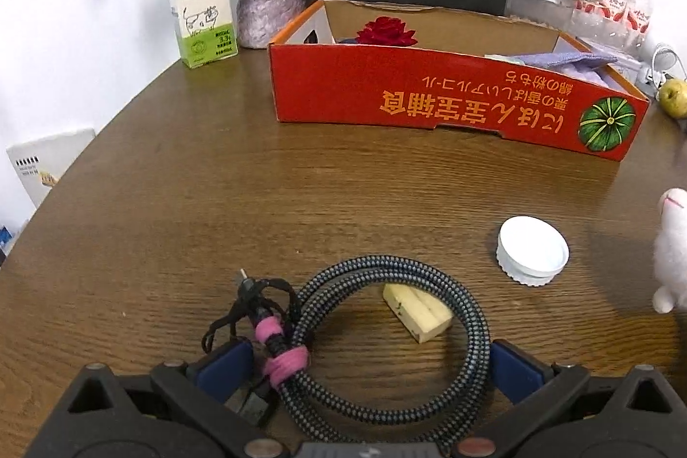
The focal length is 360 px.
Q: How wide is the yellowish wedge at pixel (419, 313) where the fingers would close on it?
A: roughly 0.018 metres
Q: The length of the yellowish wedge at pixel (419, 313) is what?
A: roughly 0.030 metres
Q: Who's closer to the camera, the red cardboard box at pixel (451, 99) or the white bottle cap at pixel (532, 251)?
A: the white bottle cap
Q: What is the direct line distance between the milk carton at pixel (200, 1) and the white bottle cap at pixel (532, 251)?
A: roughly 0.463 metres
